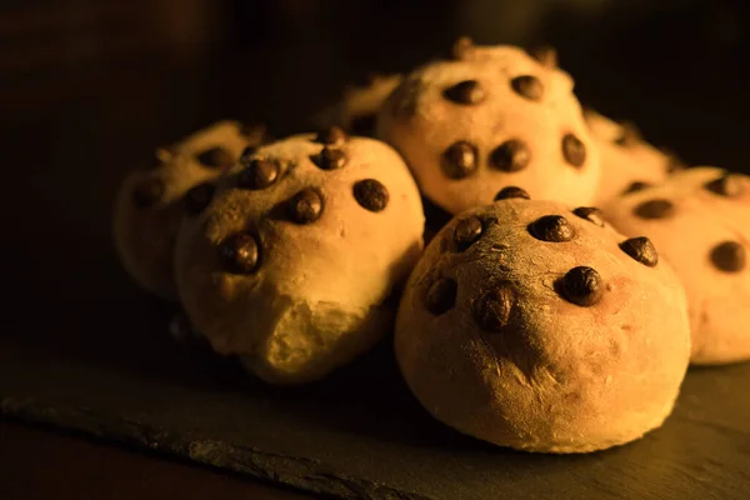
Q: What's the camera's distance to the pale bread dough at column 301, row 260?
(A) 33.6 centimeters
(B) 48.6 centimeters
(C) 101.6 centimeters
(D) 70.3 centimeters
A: (A) 33.6 centimeters
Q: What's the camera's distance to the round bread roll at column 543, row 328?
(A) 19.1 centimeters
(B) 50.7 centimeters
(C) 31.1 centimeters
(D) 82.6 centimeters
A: (C) 31.1 centimeters
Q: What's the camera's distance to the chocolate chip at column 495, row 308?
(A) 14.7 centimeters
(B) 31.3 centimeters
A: (B) 31.3 centimeters
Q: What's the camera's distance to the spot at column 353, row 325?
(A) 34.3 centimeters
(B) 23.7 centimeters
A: (A) 34.3 centimeters
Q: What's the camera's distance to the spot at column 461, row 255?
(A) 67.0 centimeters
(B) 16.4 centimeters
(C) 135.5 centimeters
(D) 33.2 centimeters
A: (D) 33.2 centimeters
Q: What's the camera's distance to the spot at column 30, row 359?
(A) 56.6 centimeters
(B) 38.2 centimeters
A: (B) 38.2 centimeters
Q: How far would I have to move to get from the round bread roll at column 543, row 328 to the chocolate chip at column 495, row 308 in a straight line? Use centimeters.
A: 1.2 centimeters.
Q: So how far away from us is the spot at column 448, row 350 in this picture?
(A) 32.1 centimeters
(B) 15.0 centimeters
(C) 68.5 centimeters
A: (A) 32.1 centimeters
